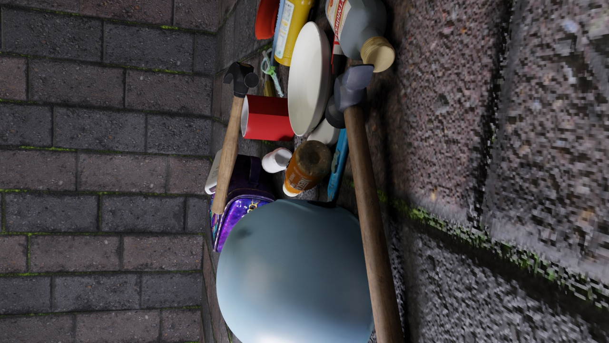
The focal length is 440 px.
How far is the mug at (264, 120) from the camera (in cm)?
88.9
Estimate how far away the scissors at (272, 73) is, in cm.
101.6
